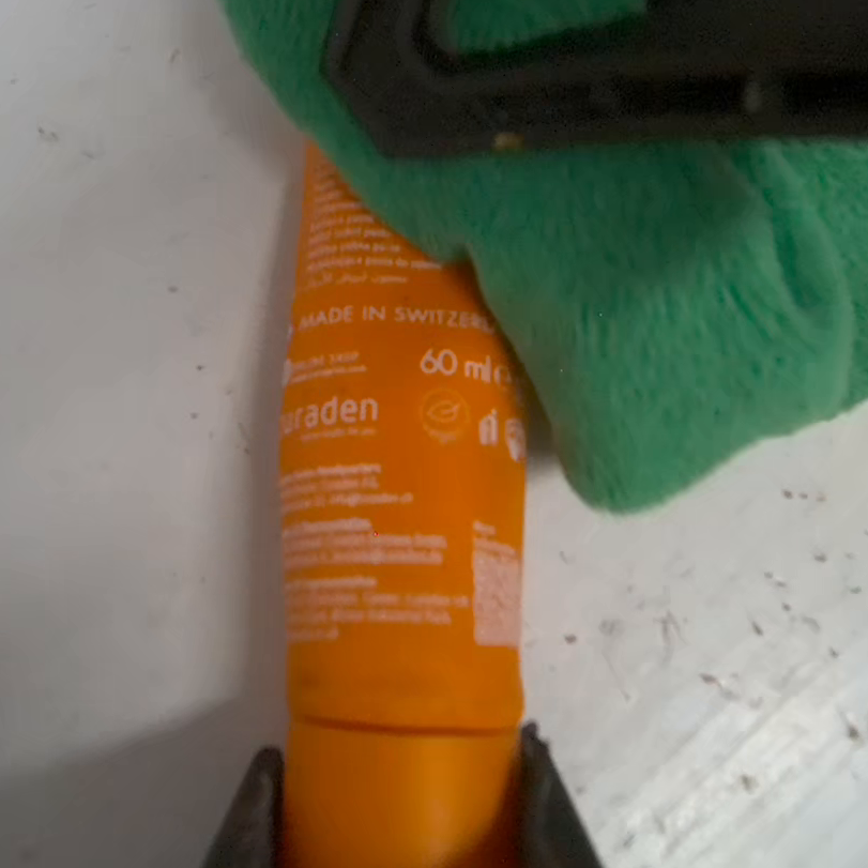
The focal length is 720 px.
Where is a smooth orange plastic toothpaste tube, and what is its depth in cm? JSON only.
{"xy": [398, 386], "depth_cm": 9.3}
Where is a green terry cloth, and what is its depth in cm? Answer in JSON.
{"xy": [719, 288], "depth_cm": 8.3}
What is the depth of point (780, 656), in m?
0.106
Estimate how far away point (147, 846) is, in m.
0.094
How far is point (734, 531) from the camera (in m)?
0.111
